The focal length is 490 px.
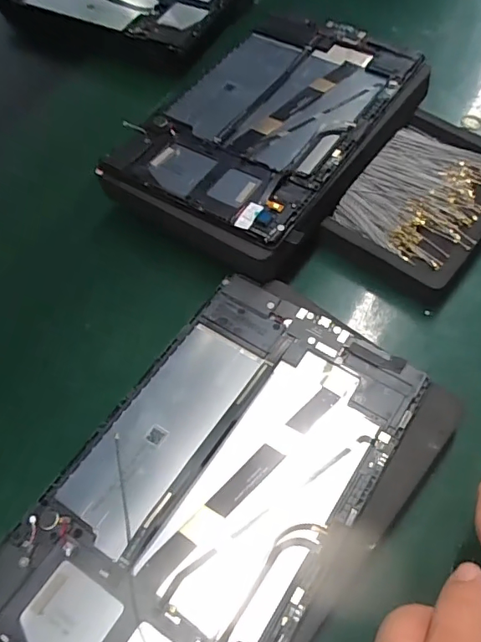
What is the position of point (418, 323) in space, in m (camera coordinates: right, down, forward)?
(0.127, 0.002, 0.339)

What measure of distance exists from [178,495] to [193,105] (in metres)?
0.298

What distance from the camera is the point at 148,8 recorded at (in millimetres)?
526

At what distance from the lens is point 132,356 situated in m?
0.345

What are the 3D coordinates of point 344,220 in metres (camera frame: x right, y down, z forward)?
(0.078, -0.074, 0.366)

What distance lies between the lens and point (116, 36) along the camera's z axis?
0.519m

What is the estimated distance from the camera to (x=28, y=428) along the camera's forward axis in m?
0.322

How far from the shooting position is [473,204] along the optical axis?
36.2 centimetres

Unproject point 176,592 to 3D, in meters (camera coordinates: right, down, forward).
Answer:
(-0.032, 0.135, 0.241)

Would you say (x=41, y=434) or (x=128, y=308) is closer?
(x=41, y=434)

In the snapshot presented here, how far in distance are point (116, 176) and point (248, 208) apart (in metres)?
0.102

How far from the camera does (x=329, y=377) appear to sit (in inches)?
11.53

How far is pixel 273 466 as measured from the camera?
0.268m

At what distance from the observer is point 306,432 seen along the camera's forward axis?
27.6 centimetres

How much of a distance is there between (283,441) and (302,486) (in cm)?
2.7

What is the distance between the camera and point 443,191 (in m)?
0.365

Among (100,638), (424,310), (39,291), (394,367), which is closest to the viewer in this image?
(100,638)

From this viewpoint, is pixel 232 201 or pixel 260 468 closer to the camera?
pixel 260 468

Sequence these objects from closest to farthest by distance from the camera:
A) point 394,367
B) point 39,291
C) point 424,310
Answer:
point 394,367
point 424,310
point 39,291

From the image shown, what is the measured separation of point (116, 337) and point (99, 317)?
21 mm

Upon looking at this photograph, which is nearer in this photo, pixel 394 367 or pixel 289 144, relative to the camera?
pixel 394 367

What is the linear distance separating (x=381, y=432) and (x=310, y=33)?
0.356 m

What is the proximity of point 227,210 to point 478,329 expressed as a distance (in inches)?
7.54
